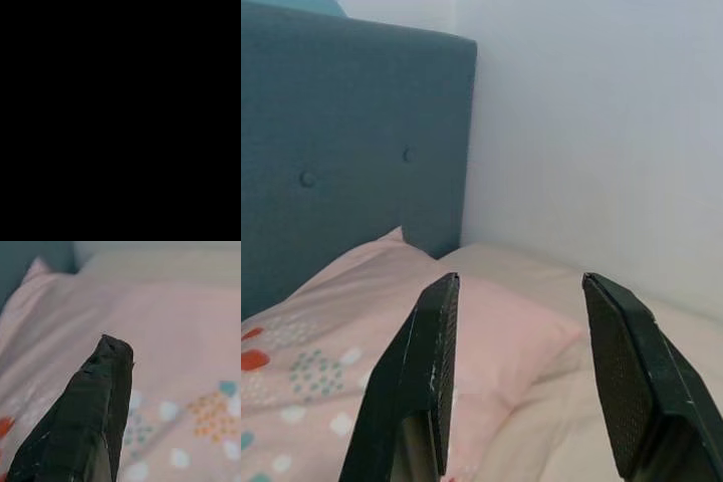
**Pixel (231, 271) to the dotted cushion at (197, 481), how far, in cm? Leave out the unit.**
58.7

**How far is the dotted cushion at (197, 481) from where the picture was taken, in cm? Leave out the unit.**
38.0

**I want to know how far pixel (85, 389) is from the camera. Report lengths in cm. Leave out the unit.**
8.4

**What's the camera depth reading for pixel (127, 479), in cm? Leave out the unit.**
37.1

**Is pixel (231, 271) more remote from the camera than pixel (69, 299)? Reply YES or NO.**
YES

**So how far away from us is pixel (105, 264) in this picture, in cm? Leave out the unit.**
91.4

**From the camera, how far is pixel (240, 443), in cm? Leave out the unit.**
42.9

